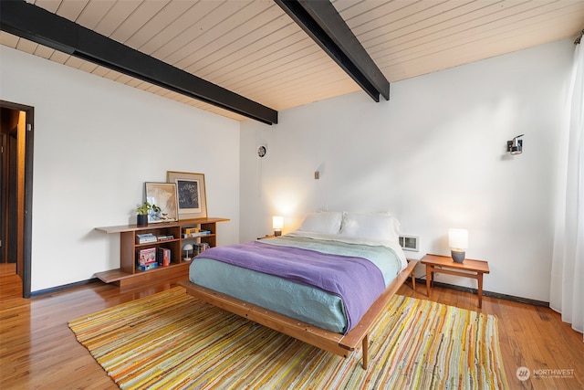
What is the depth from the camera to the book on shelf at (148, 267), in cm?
336.1
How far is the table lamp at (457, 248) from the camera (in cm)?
279.1
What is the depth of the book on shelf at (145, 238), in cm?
337.4
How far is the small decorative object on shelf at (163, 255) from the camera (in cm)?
355.9
